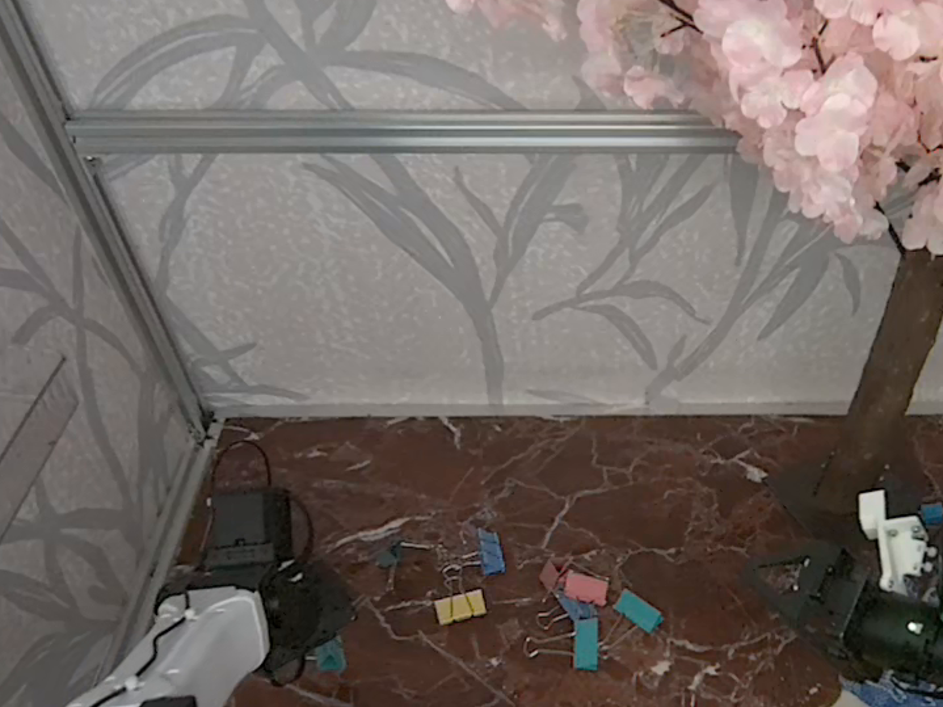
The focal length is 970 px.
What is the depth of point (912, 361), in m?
0.935
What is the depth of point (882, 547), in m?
0.743
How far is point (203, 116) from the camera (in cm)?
95.6
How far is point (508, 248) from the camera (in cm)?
109.8
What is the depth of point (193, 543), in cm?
111.6
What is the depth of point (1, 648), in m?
0.902
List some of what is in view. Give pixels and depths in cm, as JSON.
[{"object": "large teal binder clip", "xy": [628, 604], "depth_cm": 104.3}]
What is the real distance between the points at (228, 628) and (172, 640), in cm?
3.9
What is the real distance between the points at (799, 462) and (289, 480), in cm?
62.1
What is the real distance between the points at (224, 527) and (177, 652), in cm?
19.6
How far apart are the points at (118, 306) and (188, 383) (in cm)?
13.6
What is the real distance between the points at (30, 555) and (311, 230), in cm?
44.3
